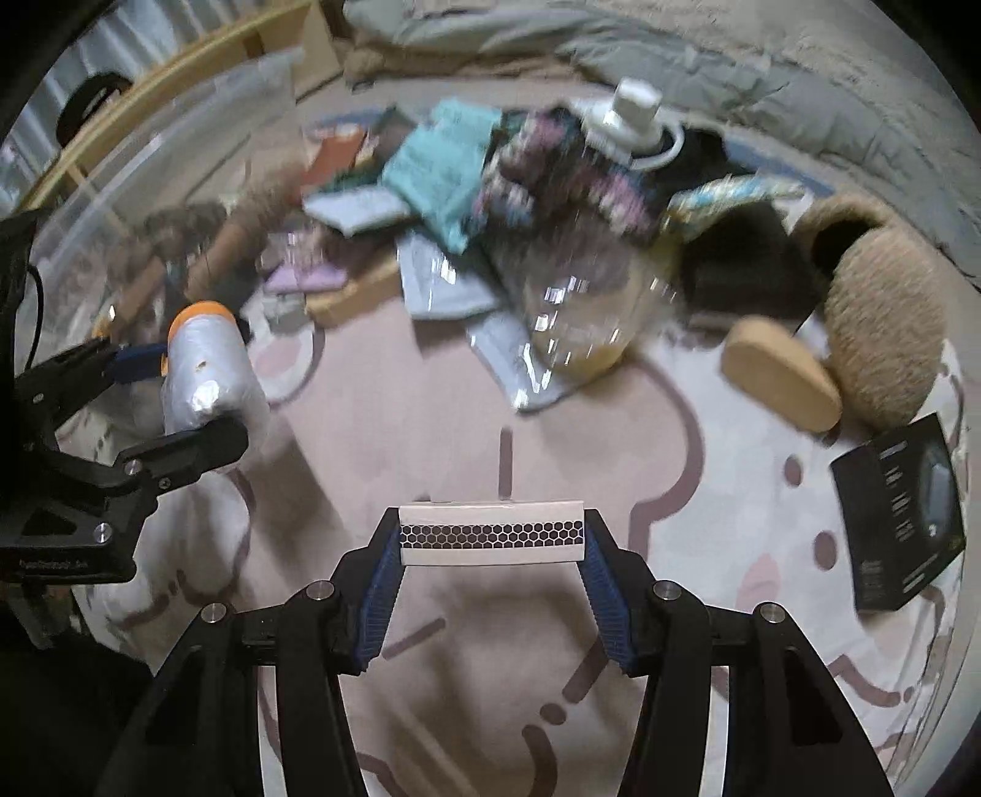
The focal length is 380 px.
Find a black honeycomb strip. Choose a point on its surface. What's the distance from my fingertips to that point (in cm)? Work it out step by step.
Where the fingertips would meet: pixel (497, 525), depth: about 12.9 cm
Black honeycomb strip: pixel (491, 532), depth: about 11.3 cm
Ahead = object depth - fingertip depth = 11.3 - 12.9 = -1.6 cm
Right of the fingertips: about -0.2 cm
Down from the fingertips: about -0.2 cm
Total distance = sqrt(ahead^2 + right^2 + down^2) = sqrt((-1.6)^2 + (-0.2)^2 + (-0.2)^2) = 1.6 cm
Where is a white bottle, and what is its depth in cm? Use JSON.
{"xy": [632, 117], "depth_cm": 17.8}
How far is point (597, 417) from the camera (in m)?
0.20
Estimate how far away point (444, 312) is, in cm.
22.3
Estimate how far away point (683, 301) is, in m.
0.21
